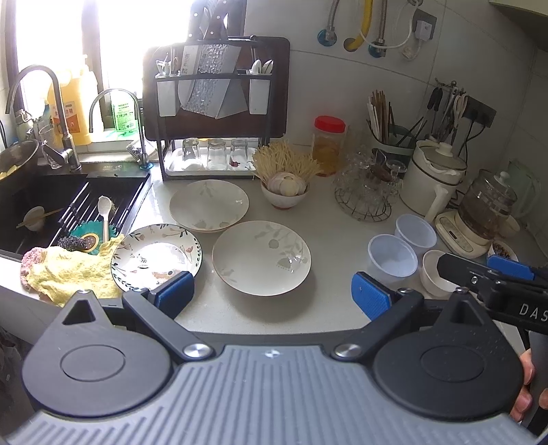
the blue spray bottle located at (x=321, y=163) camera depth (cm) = not in view
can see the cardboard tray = NO
Distance (the spot at pixel (x=63, y=262), the spot at pixel (x=197, y=348)) (cm) = 55.0
dish rack pixel = (x=201, y=76)
